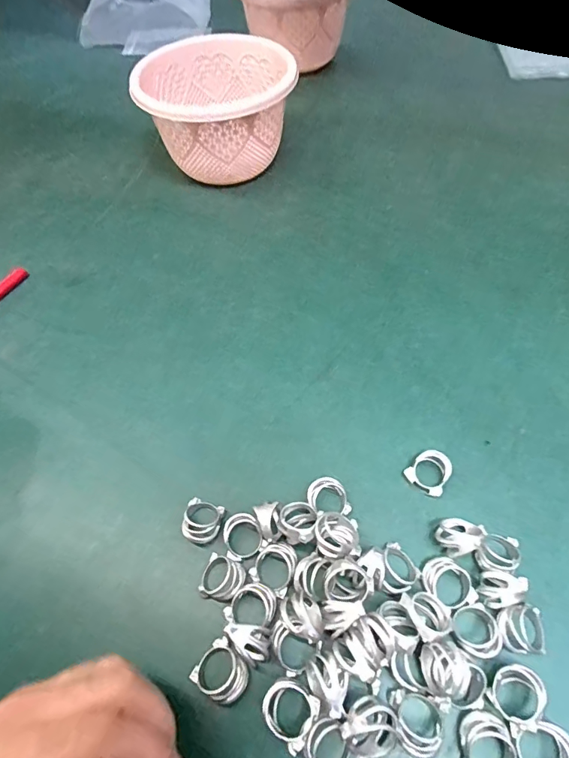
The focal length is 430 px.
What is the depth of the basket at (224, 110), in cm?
43.0
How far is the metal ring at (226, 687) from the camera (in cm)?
21.1
